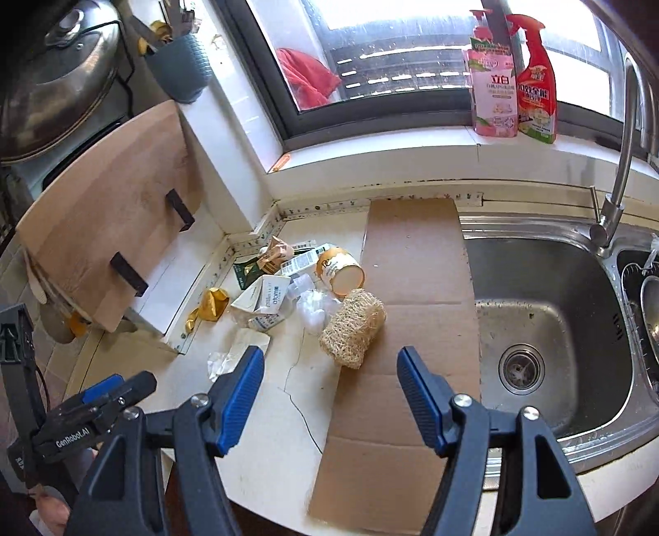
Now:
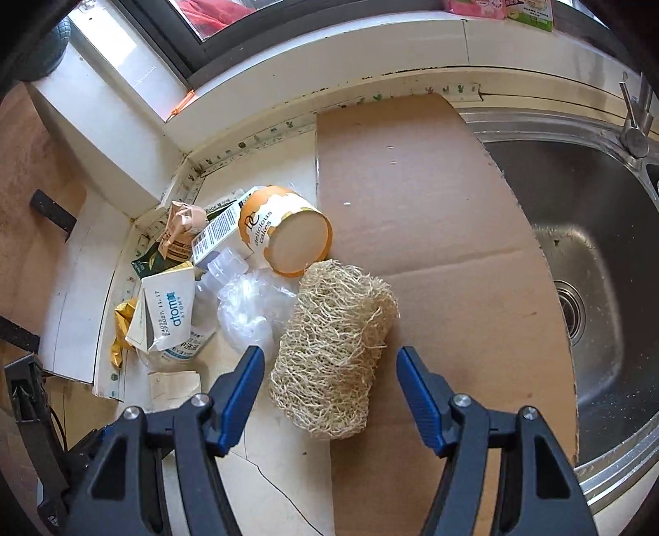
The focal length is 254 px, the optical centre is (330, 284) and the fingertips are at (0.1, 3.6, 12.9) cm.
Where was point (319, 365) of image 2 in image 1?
[347, 327]
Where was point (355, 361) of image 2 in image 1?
[362, 330]
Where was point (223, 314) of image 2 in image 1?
[301, 304]
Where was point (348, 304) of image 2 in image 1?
[364, 306]
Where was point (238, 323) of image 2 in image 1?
[309, 310]
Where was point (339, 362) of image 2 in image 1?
[355, 328]
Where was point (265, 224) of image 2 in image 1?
[333, 267]
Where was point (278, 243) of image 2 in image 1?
[337, 278]
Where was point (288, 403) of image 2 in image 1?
[329, 341]
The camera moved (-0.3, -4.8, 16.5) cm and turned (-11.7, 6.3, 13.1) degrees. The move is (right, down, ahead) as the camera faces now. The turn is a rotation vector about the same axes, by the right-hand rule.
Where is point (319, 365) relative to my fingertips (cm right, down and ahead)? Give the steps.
Match in image 1: (347, 327)
Lens distortion: small
With the camera's turn undone = (347, 327) rotated by (11.7, -6.3, -13.1) degrees = (322, 273)
Shift in y = 273 - 365 = -92 px
Pixels from centre = 273 - 284 = -11 px
Depth = (focal length · move down - pixels from centre · move ahead) / shift = (254 · (-4.8) - (-11) · 16.5) / (-92) = (-1219.2 - (-181.5)) / (-92) = -1037.7 / (-92) = 11.3 cm
Right of the camera = (x - centre x) · depth / focal length = (319 - 330) · 11.3 / 254 = -0.5 cm
Down from the camera = (y - centre y) · depth / focal length = (365 - 284) · 11.3 / 254 = 3.6 cm
From the fingertips = (right, down, depth) - fingertips = (-0.5, 3.6, 11.3) - (0.1, 3.6, 12.9) = (-0.6, 0.0, -1.6) cm
Between the fingers? yes
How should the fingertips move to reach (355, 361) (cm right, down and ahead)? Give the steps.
Match in image 1: (362, 330)
Lens distortion: small
With the camera's turn undone = (362, 330) rotated by (11.7, -6.3, -13.1) degrees = (337, 273)
Shift in y = 273 - 361 = -88 px
Pixels from centre = 273 - 284 = -11 px
Depth = (focal length · move down - pixels from centre · move ahead) / shift = (254 · (-4.8) - (-11) · 16.5) / (-88) = (-1219.2 - (-181.5)) / (-88) = -1037.7 / (-88) = 11.8 cm
Right of the camera = (x - centre x) · depth / focal length = (355 - 330) · 11.8 / 254 = 1.2 cm
Down from the camera = (y - centre y) · depth / focal length = (361 - 284) · 11.8 / 254 = 3.6 cm
From the fingertips = (right, down, depth) - fingertips = (1.2, 3.6, 11.8) - (0.1, 3.6, 12.9) = (1.1, 0.0, -1.1) cm
Between the fingers? yes
